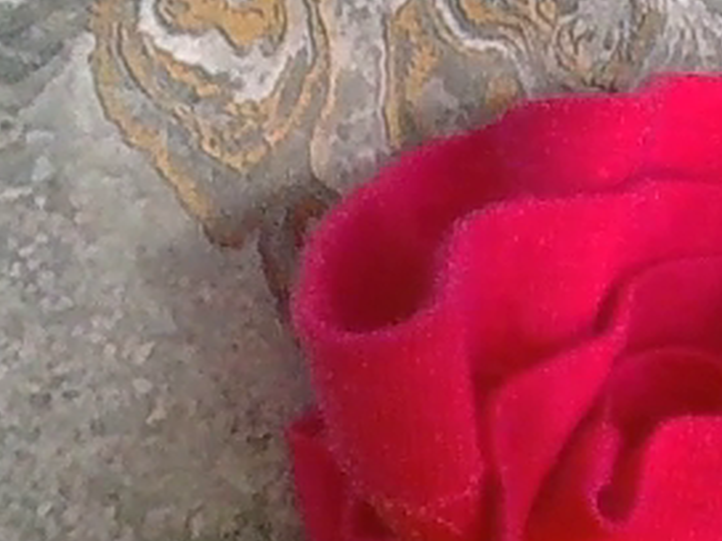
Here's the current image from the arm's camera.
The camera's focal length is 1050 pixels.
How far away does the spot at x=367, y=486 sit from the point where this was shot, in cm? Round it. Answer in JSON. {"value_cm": 8}
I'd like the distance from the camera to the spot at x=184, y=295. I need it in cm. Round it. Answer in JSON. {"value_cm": 9}
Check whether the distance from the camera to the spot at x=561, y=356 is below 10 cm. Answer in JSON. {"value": true}
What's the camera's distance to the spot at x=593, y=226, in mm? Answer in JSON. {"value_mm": 88}
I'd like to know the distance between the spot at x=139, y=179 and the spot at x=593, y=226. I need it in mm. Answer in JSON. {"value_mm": 38}
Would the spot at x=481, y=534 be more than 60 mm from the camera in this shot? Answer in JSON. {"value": true}
